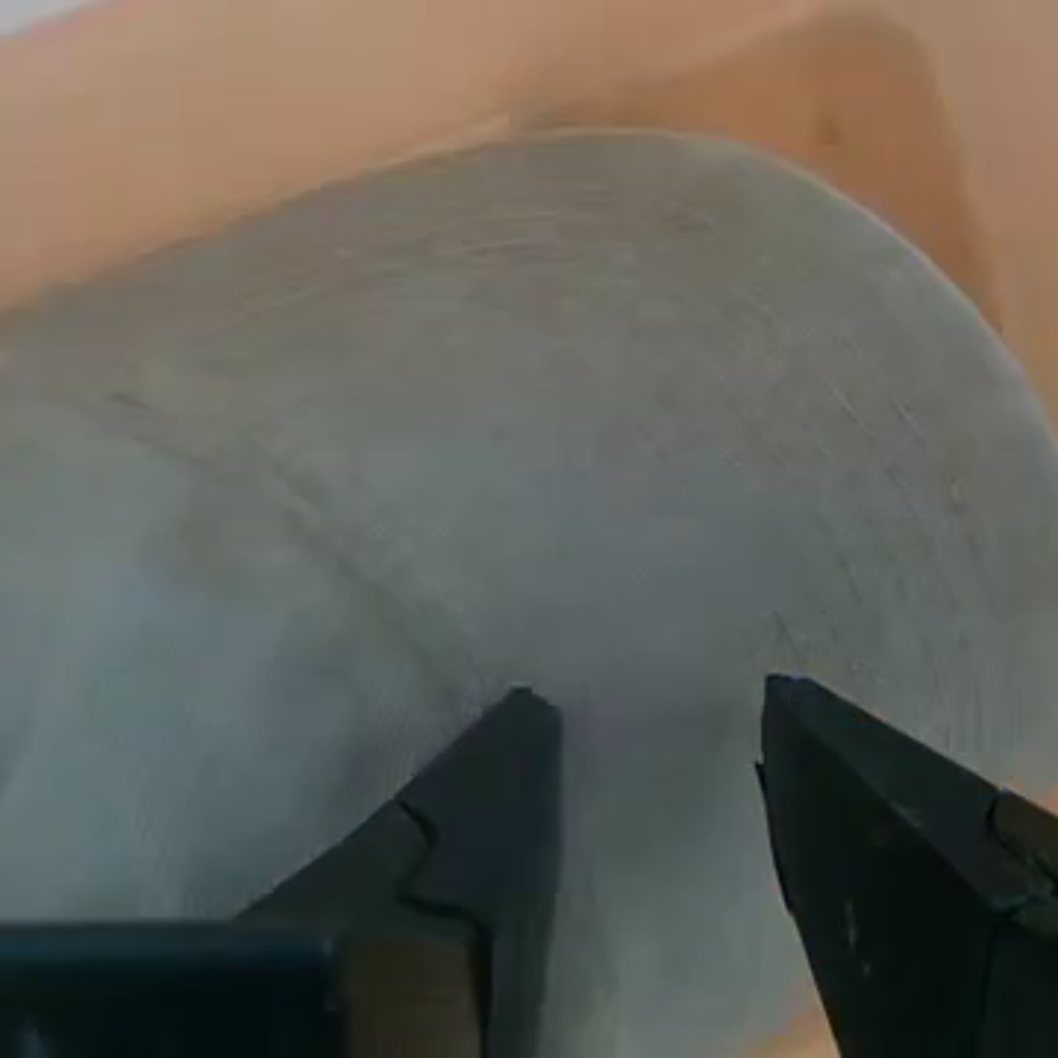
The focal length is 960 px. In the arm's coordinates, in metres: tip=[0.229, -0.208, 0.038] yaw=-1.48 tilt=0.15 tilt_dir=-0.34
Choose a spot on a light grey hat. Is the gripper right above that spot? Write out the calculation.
Light grey hat: at (498, 445)
Going straight down, the gripper lands at: (648, 699)
Offset right in the picture ≈ -0.016 m
Offset up in the picture ≈ 0.029 m
Picture right, in the arm's axes = (cos(yaw), sin(yaw)) = (cos(-1.48), sin(-1.48)) = (0.091, -0.996)
Picture up, in the arm's axes = (-sin(yaw), cos(yaw)) = (0.996, 0.091)
Move = offset right × picture right + offset up × picture up = -0.016 × (0.091, -0.996) + 0.029 × (0.996, 0.091) = (0.027, 0.019) m
Target = tip + move = (0.229, -0.208) + (0.027, 0.019) = (0.256, -0.189) m
Length of the move = √(0.027² + 0.019²) = 0.033 m
Lined up (within 0.02 m)? 0.033 ≥ 0.02, so no
